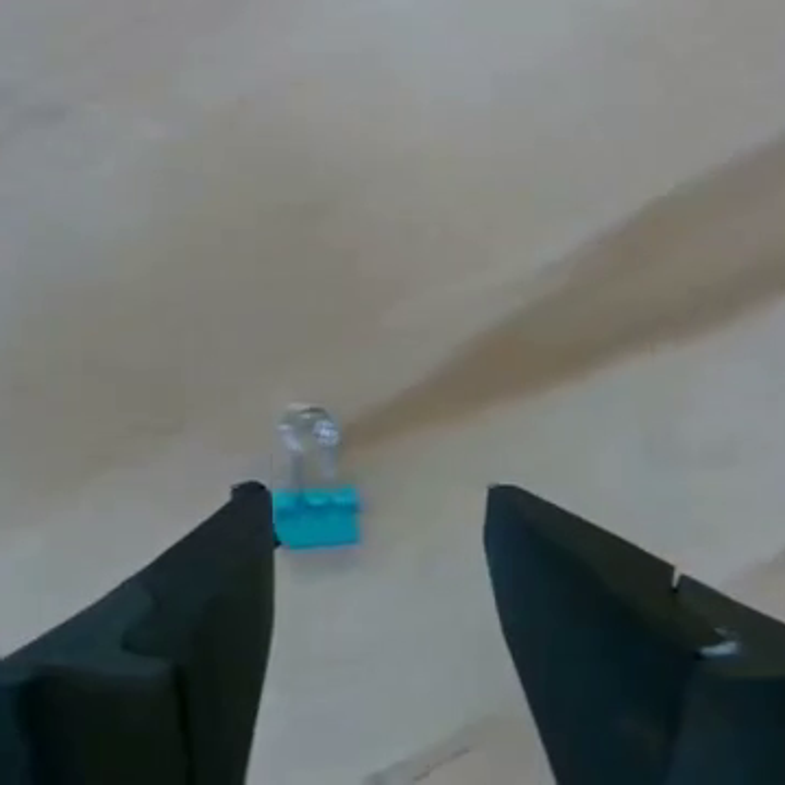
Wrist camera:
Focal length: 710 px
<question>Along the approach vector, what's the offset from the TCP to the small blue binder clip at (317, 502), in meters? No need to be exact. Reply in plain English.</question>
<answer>Counting only the direction the gripper points, the small blue binder clip at (317, 502) is ahead of the jaw tips by 0.02 meters.</answer>
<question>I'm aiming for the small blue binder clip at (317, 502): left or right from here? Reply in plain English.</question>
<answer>Aligning the TCP with the small blue binder clip at (317, 502) requires a shift to the left.</answer>
